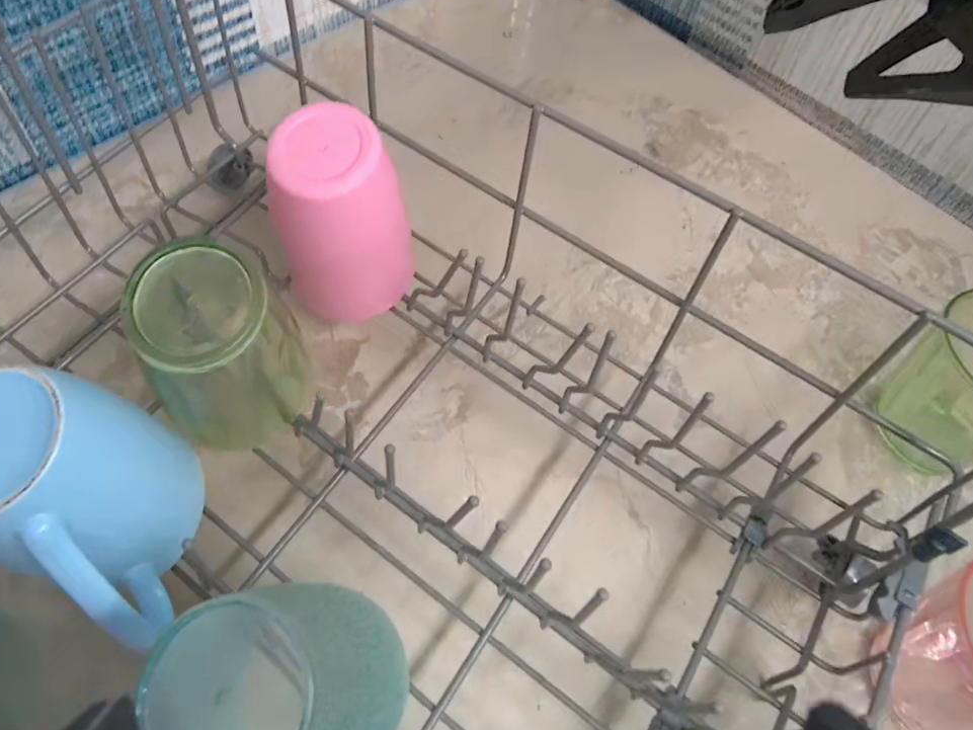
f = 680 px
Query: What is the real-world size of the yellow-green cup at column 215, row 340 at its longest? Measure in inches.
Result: 4.2 inches
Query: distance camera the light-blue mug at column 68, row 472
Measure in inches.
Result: 10.0 inches
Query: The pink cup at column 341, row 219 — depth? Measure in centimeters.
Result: 34.1 centimeters
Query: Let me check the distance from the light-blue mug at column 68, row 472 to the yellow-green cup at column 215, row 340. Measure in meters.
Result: 0.075 meters
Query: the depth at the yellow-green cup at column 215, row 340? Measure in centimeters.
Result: 29.8 centimeters
